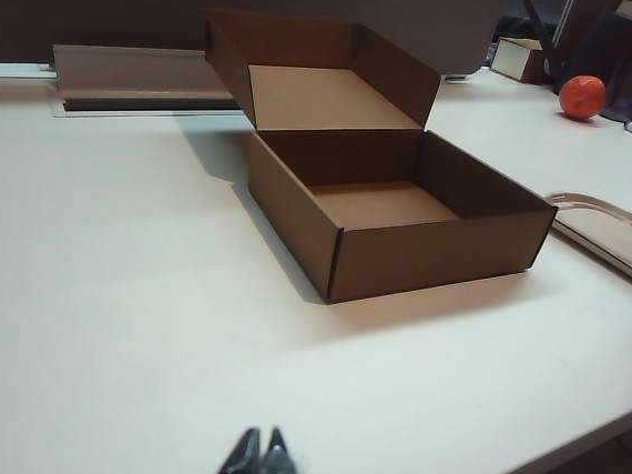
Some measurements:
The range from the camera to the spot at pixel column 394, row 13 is 0.88 metres.
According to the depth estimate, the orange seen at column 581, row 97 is 0.91 metres from the camera.
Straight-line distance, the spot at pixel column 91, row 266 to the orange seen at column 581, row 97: 0.88 metres.
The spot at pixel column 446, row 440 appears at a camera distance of 0.28 metres.
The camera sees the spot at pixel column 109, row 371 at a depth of 0.29 metres.
